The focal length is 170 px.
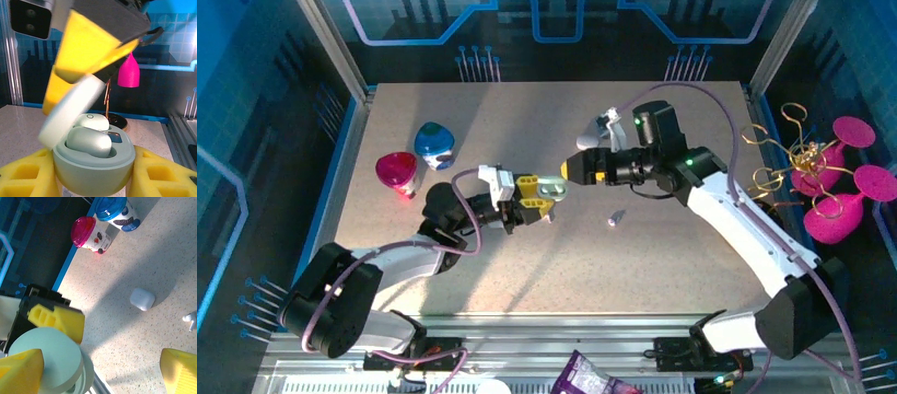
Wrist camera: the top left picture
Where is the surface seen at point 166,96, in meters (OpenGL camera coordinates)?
(0.282, 0.007, -0.703)

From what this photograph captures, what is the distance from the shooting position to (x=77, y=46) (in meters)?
0.095

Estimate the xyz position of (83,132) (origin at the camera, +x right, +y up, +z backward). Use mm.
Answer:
(-7, -15, -75)

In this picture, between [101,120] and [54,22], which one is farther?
[54,22]

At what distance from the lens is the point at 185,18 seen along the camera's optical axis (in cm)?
60.0

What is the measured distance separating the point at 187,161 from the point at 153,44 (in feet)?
1.391

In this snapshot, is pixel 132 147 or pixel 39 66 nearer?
pixel 132 147

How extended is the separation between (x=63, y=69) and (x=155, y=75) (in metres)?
0.641

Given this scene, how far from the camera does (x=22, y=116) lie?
676 millimetres

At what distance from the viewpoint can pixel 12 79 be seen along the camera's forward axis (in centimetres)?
77.6

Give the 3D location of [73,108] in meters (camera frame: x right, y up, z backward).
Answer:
(-0.011, -0.005, -0.073)

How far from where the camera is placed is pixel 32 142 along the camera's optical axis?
51.2 cm

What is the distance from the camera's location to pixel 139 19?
11.0 centimetres

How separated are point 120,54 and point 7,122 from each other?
631 mm

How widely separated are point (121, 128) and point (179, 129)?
0.746 feet

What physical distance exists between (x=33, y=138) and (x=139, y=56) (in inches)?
19.53

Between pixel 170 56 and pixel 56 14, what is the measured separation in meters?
0.583

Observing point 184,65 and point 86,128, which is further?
point 184,65

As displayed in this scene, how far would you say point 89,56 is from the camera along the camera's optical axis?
0.313ft

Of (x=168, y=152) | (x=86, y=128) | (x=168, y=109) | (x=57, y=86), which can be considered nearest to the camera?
(x=86, y=128)

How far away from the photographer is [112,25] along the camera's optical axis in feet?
0.322

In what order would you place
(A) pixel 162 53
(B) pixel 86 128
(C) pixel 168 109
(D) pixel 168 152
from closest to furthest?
(B) pixel 86 128 → (D) pixel 168 152 → (A) pixel 162 53 → (C) pixel 168 109

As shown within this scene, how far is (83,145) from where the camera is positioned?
71 millimetres
